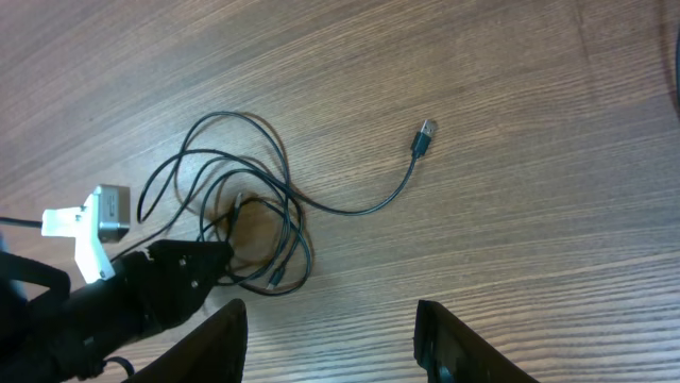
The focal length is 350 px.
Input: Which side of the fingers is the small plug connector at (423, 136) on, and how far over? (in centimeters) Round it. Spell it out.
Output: eight centimetres to the right
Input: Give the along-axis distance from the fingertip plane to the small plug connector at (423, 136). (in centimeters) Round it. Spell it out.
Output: twenty-three centimetres
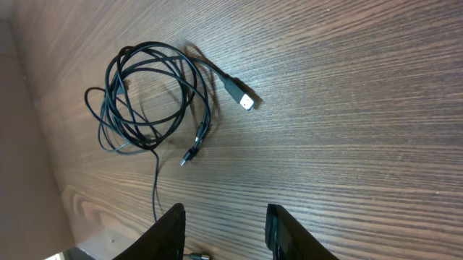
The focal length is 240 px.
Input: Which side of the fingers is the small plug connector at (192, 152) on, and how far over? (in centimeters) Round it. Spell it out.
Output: five centimetres to the left
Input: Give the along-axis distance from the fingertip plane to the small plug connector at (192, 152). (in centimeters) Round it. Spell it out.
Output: nineteen centimetres
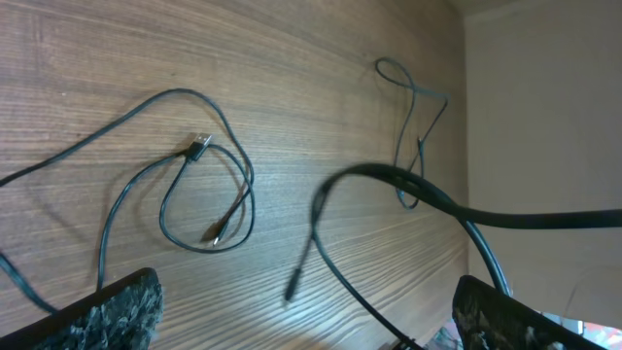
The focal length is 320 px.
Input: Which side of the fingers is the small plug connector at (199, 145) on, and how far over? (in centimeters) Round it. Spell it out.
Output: ten centimetres to the left
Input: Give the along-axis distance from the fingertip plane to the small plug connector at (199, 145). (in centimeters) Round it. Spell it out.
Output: twenty-one centimetres
